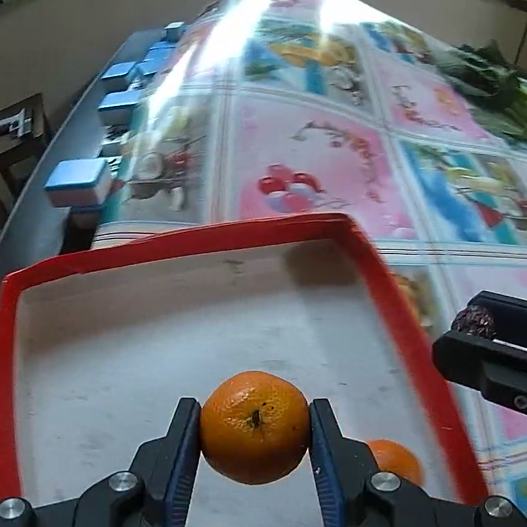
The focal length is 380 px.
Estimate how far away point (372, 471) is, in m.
0.084
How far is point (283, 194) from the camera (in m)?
0.254
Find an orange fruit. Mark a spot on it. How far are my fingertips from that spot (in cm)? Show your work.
Where the fingertips would meet: at (254, 409), depth ≈ 13.1 cm
Orange fruit: at (256, 418), depth ≈ 10.5 cm
Ahead = object depth − fingertip depth = 10.5 − 13.1 = -2.6 cm
Right of the fingertips ≈ 0.1 cm
Down from the fingertips ≈ -0.4 cm
Straight-line distance = √(ahead² + right² + down²) = √((-2.6)² + 0.1² + (-0.4)²) = 2.6 cm
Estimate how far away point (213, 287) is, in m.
0.217
